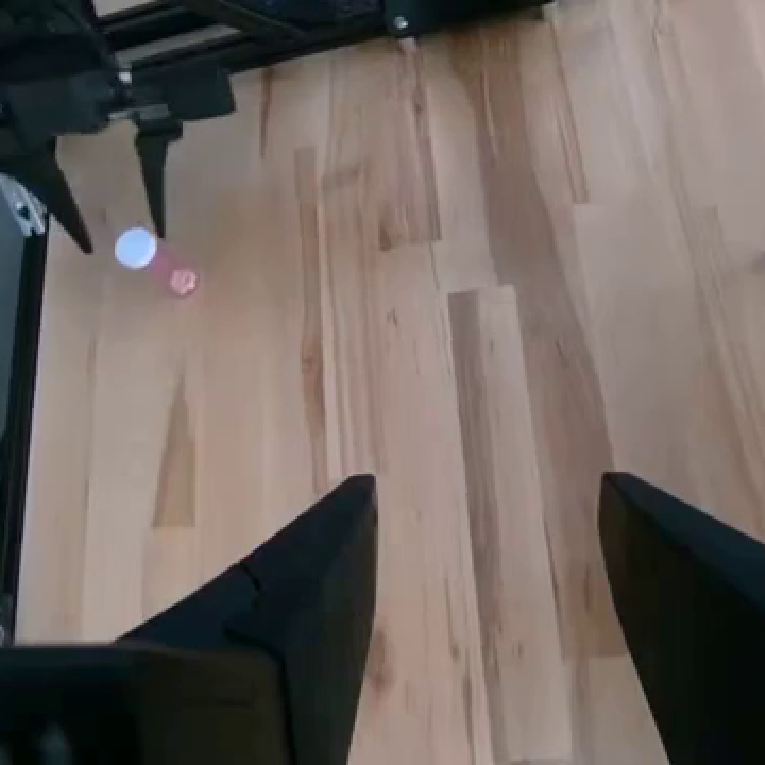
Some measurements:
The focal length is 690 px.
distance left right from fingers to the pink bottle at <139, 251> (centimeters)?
20.3 to the left
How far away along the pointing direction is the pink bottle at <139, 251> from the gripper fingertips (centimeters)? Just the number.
34.9
